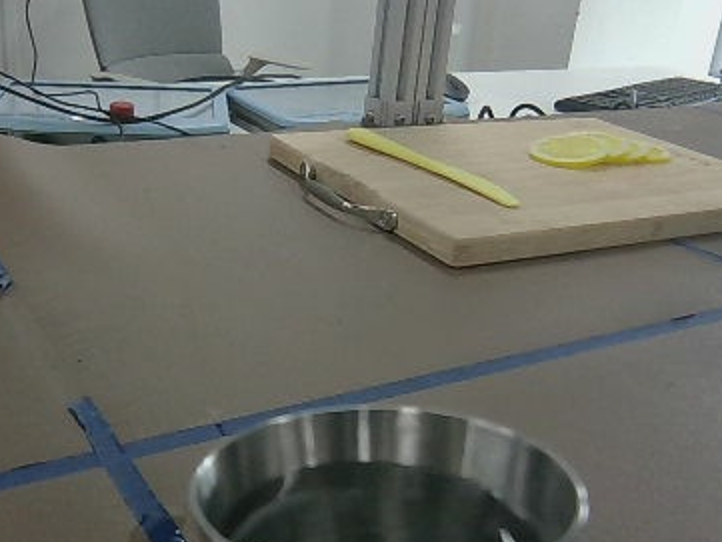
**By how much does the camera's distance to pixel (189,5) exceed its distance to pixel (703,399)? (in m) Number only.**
1.911

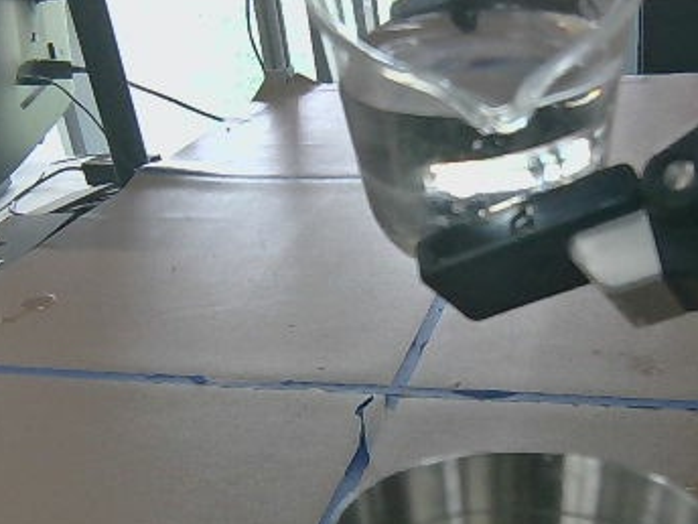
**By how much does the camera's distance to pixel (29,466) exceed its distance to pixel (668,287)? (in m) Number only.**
0.419

